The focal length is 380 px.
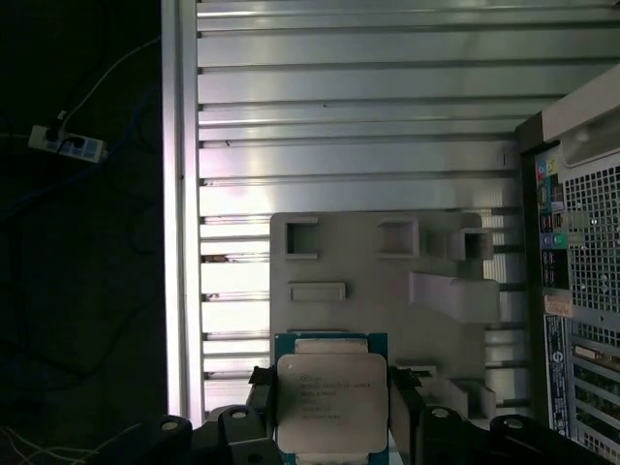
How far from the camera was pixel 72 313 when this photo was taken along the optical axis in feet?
3.920

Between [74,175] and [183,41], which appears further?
[74,175]

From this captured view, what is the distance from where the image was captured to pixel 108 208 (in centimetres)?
120.8

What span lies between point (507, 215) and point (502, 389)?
0.180m

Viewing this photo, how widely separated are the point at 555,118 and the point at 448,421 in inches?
12.66

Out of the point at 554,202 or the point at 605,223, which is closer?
the point at 605,223

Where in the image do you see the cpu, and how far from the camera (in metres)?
(331, 412), 0.141 metres

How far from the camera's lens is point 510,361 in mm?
392

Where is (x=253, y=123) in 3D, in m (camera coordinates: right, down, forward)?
(-0.060, -0.120, 0.403)

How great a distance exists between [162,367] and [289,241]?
3.371 feet

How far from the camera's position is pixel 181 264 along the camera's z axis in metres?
0.396

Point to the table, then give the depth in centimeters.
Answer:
(339, 97), 40.3 centimeters

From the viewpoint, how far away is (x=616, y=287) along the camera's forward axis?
0.287m

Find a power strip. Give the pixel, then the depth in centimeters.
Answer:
(66, 143), 120.0 centimeters

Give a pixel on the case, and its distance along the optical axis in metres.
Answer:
(581, 291), 0.324 metres

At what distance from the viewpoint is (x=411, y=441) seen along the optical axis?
0.368ft

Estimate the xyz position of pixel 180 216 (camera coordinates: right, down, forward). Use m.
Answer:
(-0.135, -0.022, 0.400)

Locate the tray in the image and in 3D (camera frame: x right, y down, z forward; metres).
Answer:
(368, 270), at (0.059, 0.034, 0.388)

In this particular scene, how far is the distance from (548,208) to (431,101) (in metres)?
0.159

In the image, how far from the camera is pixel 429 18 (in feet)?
1.336

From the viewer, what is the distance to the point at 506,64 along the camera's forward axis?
15.97 inches

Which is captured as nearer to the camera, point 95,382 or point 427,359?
point 427,359
